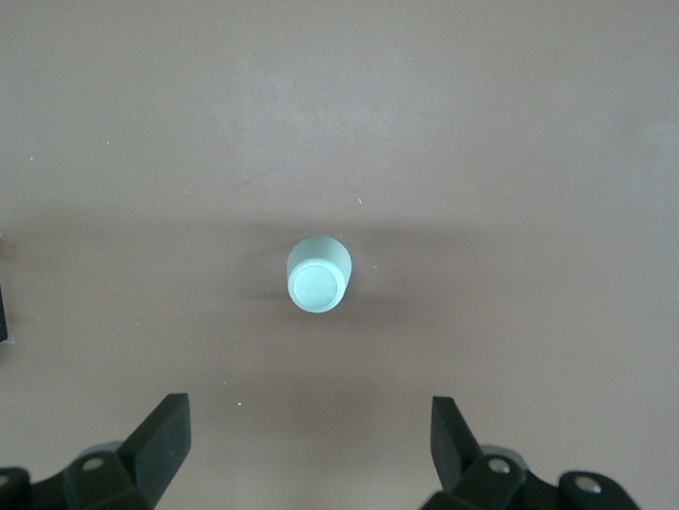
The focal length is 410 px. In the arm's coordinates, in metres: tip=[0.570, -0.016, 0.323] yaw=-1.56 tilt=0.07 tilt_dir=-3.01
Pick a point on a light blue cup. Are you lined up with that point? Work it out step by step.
Light blue cup: pixel (319, 262)
Going straight down, the gripper lands at: (326, 272)
Error right in the image ≈ -0.006 m
Error up in the image ≈ 0.009 m
Image right, in the arm's axes = (cos(yaw), sin(yaw)) = (cos(-1.56), sin(-1.56)) = (0.011, -1.000)
Image up, in the arm's axes = (-sin(yaw), cos(yaw)) = (1.000, 0.011)
Move = error right · image right + error up · image up = -0.006 · (0.011, -1.000) + 0.009 · (1.000, 0.011) = (0.009, 0.006) m
New position = tip + move = (0.570, -0.016) + (0.009, 0.006) = (0.579, -0.010) m
Distance to move = √(0.009² + 0.006²) = 0.011 m
Lined up (within 0.02 m)? 0.011 < 0.02, so yes
